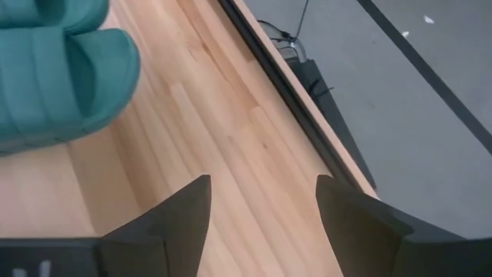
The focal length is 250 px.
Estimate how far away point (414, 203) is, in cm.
120.3
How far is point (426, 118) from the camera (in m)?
1.328
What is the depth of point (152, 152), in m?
0.393
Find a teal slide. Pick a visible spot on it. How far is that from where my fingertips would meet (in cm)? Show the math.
Where the fingertips would meet: at (267, 183), depth: about 10.9 cm
Teal slide: at (69, 75), depth: about 21.5 cm
Forward = object depth - fingertip depth = 21.5 - 10.9 = 10.6 cm
Right of the fingertips: about -16.1 cm
Down from the fingertips: about -7.5 cm
Straight-line distance = sqrt(forward^2 + right^2 + down^2) = sqrt(10.6^2 + (-16.1)^2 + (-7.5)^2) = 20.7 cm
